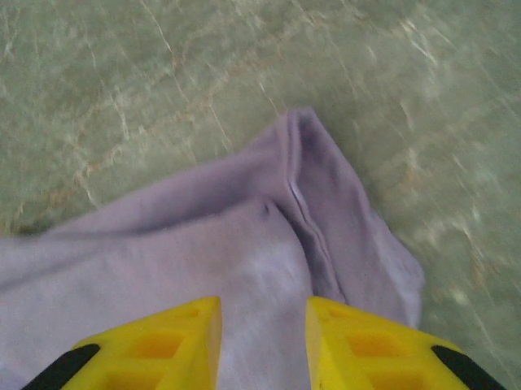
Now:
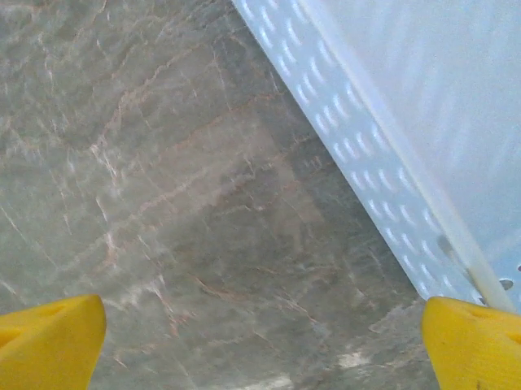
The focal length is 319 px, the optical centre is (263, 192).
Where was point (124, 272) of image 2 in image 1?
[425, 201]
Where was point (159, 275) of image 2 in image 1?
[474, 208]
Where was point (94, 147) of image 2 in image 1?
[408, 24]
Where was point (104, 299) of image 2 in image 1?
[392, 233]
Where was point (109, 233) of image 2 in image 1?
[412, 149]
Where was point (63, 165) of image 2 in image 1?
[359, 51]
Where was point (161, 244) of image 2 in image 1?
[485, 167]
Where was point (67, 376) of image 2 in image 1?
on the gripper
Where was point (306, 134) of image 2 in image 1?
out of view
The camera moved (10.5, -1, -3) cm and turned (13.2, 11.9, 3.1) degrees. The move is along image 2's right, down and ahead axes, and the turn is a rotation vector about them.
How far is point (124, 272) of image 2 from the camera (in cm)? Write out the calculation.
Match in image 1: (425, 201)
Lens distortion: small
Corrected for the turn = (425, 201) rotated by (-13.2, -11.9, -3.1) degrees = (354, 266)
Shift in x = 354 − 124 = 230 px
Pixels from centre = 354 − 263 = 91 px
Depth = (focal length × move right − pixels from centre × move ahead) ÷ shift = (319 × 10.5 − 91 × (-3)) ÷ 230 = (3349.5 − (-273)) ÷ 230 = 3622.5 ÷ 230 = 15.8 cm
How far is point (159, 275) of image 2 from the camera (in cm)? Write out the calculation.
Match in image 1: (474, 208)
Lens distortion: small
Corrected for the turn = (474, 208) rotated by (-13.2, -11.9, -3.1) degrees = (396, 269)
Shift in x = 396 − 159 = 237 px
Pixels from centre = 396 − 263 = 133 px
Depth = (focal length × move right − pixels from centre × move ahead) ÷ shift = (319 × 10.5 − 133 × (-3)) ÷ 237 = (3349.5 − (-399)) ÷ 237 = 3748.5 ÷ 237 = 15.8 cm
